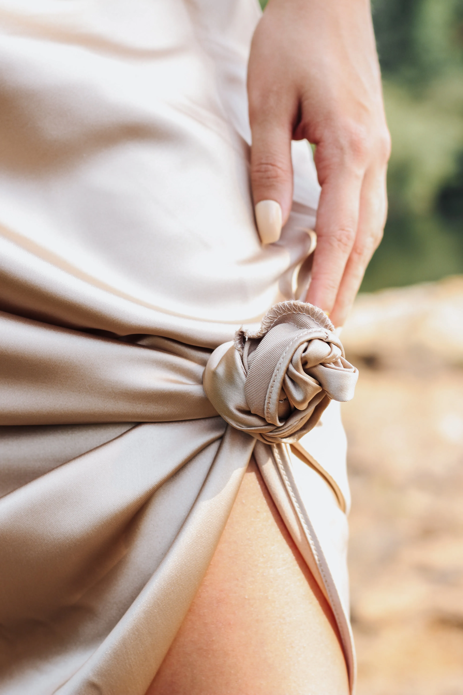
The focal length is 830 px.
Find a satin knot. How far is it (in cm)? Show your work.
Pixel: (280, 374)
Edges: (218, 411), (339, 339)
Span in the image = √((339 - 218)² + (411 - 339)²) = 141 px
Physical span ≈ 7.2 cm
Depth = focal length × physical span / span in the image = 830 × 7.2 / 141 = 42.4 cm
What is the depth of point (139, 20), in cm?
50.6
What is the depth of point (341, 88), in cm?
52.8
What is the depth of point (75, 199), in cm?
46.6
